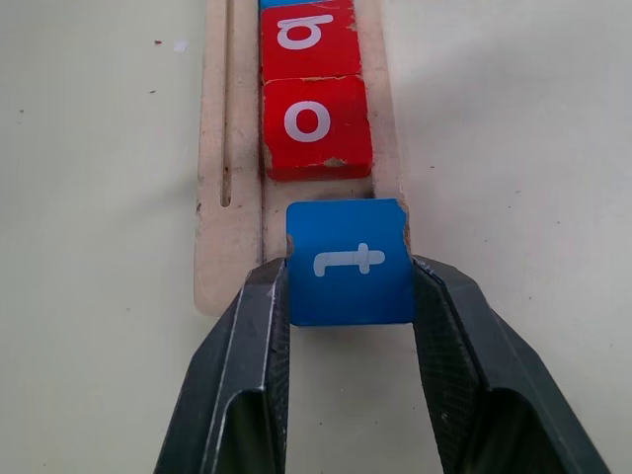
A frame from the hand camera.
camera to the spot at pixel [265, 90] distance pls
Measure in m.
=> 0.115 metres, roughly.
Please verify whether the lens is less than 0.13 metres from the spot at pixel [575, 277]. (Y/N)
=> Y
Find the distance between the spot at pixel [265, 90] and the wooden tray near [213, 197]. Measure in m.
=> Close to 0.035 metres.
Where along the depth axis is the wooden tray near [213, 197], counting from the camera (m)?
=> Depth: 0.114 metres.
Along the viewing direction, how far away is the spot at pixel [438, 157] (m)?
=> It's about 0.114 metres away.
